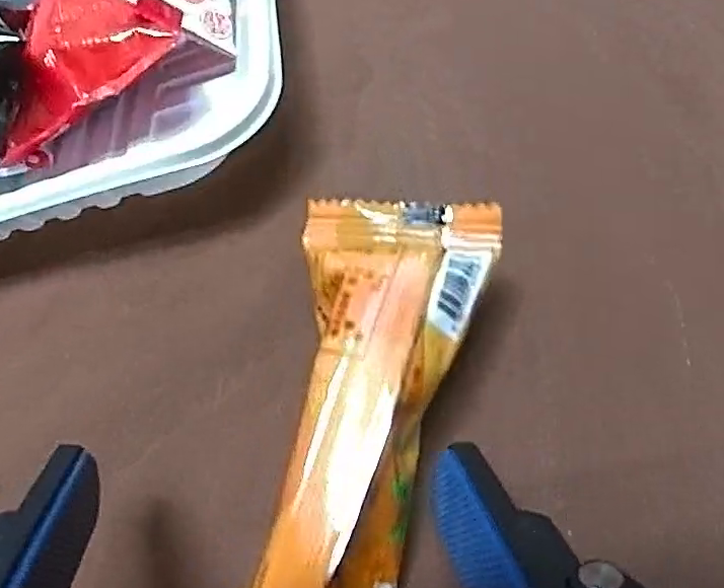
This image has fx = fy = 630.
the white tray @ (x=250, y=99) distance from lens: 16.3 cm
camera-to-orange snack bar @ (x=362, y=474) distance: 10.8 cm
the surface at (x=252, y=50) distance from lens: 17.0 cm
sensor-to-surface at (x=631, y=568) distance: 11.4 cm
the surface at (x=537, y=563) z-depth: 8.3 cm
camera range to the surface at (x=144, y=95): 19.2 cm
